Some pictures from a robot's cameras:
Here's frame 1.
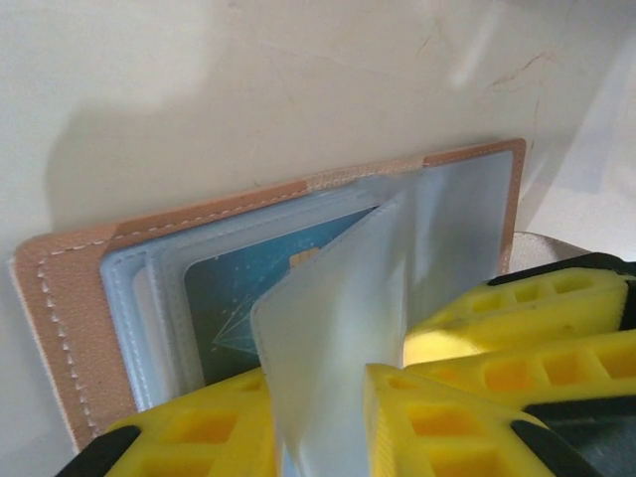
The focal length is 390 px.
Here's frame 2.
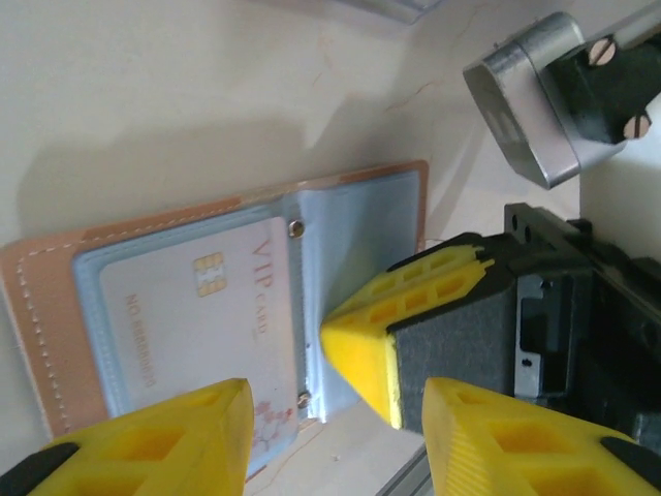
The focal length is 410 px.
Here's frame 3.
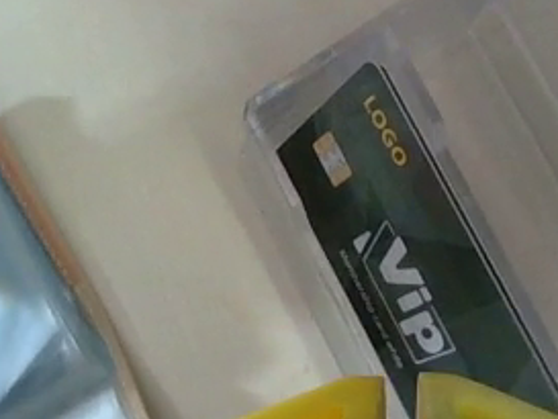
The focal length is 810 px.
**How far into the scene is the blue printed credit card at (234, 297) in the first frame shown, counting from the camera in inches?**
3.2 inches

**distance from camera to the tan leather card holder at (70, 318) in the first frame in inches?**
2.6 inches

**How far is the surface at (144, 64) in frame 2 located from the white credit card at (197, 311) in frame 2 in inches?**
2.6 inches

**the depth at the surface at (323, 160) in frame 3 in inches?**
6.9 inches

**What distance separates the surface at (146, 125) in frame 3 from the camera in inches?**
8.5 inches

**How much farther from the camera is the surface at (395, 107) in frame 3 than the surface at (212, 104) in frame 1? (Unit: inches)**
2.9 inches

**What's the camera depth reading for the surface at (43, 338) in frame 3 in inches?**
8.2 inches

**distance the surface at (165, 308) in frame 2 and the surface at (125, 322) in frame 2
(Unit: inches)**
0.4 inches

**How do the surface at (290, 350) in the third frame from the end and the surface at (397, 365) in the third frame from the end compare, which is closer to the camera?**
the surface at (290, 350) in the third frame from the end

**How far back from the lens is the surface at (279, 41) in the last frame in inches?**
8.1 inches

